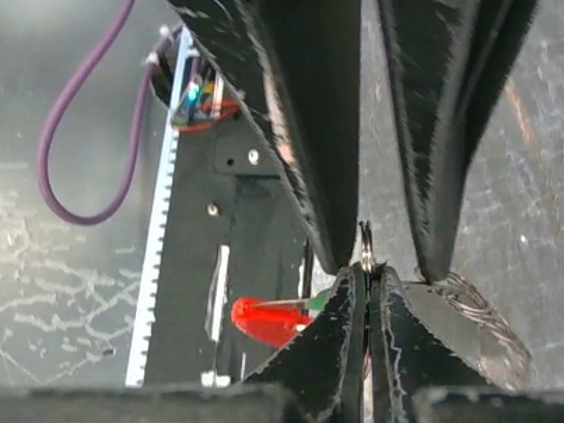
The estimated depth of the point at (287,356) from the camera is 91 mm.
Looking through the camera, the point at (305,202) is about 144 mm away.
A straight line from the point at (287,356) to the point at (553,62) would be 462 mm long.
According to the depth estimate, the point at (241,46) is 122 mm from the camera.
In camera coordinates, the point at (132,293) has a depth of 491 mm.
